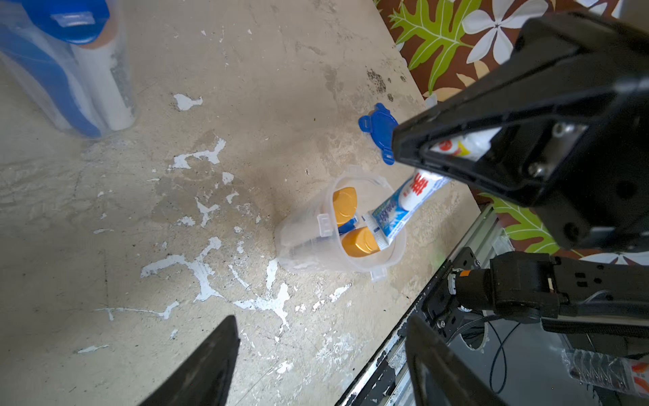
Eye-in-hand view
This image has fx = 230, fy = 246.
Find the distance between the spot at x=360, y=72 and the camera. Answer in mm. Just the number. 474
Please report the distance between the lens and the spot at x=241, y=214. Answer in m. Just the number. 0.269
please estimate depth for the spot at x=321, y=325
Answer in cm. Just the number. 28.3
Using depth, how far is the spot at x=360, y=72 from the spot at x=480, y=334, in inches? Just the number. 21.0
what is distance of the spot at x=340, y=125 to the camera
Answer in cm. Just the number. 39.9
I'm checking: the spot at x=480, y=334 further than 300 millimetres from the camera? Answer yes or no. Yes.
